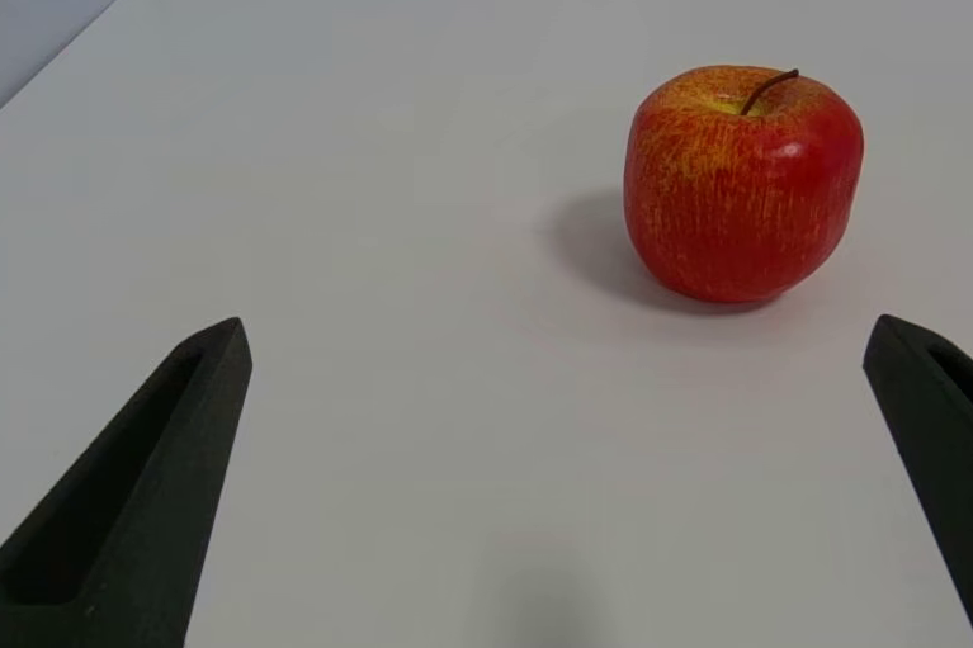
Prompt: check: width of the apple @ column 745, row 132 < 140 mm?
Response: Yes.

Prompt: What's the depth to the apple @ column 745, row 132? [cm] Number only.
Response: 25.0

